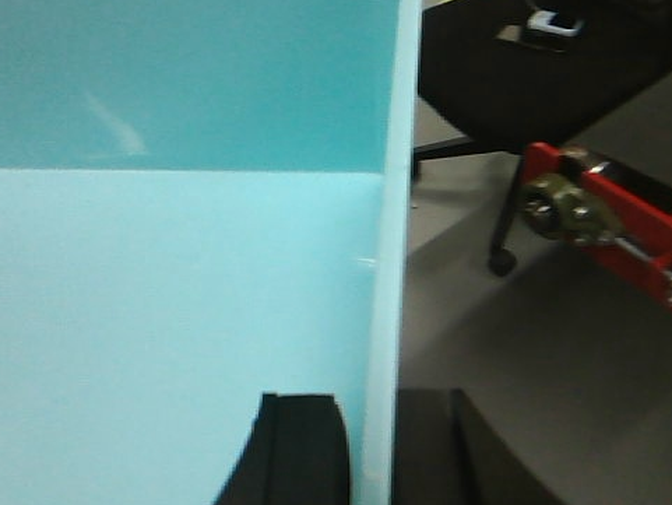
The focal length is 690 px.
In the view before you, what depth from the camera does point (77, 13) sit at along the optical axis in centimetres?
25.2

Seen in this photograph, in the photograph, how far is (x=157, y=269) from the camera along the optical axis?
0.24 m

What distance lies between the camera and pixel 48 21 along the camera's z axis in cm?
25.4

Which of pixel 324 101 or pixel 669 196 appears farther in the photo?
pixel 669 196

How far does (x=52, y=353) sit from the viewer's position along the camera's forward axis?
229mm

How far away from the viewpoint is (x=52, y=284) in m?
0.23

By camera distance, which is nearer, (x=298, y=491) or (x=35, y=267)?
(x=298, y=491)

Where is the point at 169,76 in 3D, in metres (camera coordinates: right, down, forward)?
(-0.061, -0.065, 0.257)

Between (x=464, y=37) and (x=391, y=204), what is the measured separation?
1.40 m

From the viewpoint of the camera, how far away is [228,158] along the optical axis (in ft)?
0.87

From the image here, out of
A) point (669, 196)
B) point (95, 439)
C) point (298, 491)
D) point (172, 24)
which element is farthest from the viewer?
point (669, 196)

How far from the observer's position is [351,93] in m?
0.26

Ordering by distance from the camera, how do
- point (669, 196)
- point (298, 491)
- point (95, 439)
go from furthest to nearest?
point (669, 196)
point (95, 439)
point (298, 491)

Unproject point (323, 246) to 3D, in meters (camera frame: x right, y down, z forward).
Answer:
(-0.004, -0.002, 0.246)

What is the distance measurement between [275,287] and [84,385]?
0.07 meters

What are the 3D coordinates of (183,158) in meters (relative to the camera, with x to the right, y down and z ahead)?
(-0.058, -0.036, 0.267)

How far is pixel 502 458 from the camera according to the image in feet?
0.29

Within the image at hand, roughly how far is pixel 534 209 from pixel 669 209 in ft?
0.40

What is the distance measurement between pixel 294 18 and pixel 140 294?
110 millimetres

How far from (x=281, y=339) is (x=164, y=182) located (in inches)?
3.10

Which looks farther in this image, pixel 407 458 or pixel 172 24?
pixel 172 24

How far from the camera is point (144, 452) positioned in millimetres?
214

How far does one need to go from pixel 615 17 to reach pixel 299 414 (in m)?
1.47
